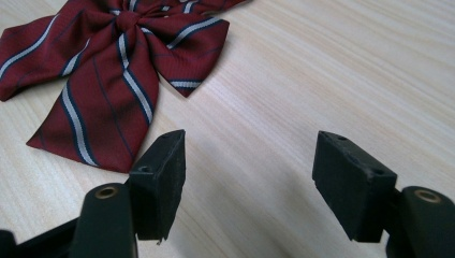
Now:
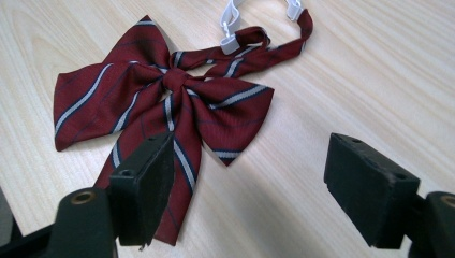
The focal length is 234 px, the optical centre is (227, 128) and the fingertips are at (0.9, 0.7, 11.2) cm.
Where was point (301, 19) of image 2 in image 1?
out of view
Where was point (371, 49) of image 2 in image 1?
out of view
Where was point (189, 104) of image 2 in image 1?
[144, 40]
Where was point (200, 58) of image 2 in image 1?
[155, 4]
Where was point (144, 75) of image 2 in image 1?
[96, 19]
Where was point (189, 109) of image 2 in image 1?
[144, 44]
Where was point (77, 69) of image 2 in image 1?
[26, 23]
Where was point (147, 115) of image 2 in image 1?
[100, 55]
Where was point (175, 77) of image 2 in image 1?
[128, 17]
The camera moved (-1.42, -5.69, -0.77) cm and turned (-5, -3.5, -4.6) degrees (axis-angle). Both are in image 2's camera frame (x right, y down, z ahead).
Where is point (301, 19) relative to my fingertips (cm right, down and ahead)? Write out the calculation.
Same point in image 1: out of view, so can't triangulate
Depth by eye: about 17.8 cm
Right of the camera = (x - centre x) * depth / focal length = (301 - 227) * 17.8 / 234 = 5.6 cm
Down from the camera = (y - centre y) * depth / focal length = (19 - 128) * 17.8 / 234 = -8.3 cm
From the fingertips = (right, down, depth) - fingertips = (5.6, -8.3, 17.8) - (0.9, 0.7, 11.2) = (4.7, -9.0, 6.6) cm
Between the fingers? no
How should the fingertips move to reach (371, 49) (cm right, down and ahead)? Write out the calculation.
Same point in image 1: out of view, so can't triangulate
Depth by eye: about 17.3 cm
Right of the camera: about 10.8 cm
Down from the camera: about -5.9 cm
From the fingertips = (right, down, depth) - fingertips = (10.8, -5.9, 17.3) - (0.9, 0.7, 11.2) = (9.9, -6.6, 6.1) cm
Between the fingers? no
